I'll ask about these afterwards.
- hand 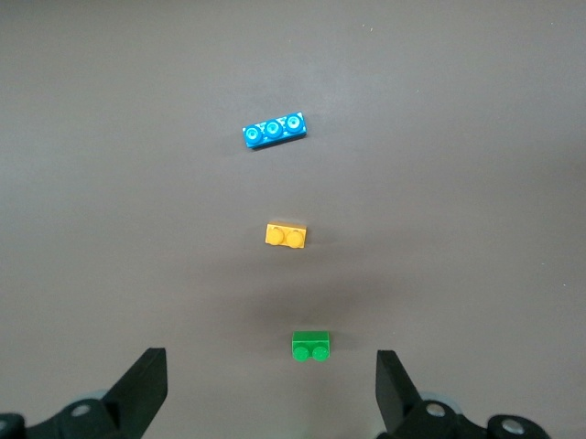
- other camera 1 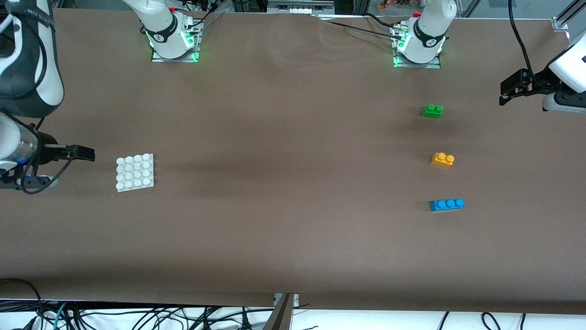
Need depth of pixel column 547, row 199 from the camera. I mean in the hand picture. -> Roughly 58.1 cm
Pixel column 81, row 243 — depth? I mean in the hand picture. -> Roughly 61.6 cm
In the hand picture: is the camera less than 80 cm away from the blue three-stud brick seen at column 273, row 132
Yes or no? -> Yes
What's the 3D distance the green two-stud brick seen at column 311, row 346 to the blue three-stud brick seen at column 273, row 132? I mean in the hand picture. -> Roughly 35.3 cm
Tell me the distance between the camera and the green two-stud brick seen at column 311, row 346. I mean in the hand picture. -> Roughly 59.5 cm
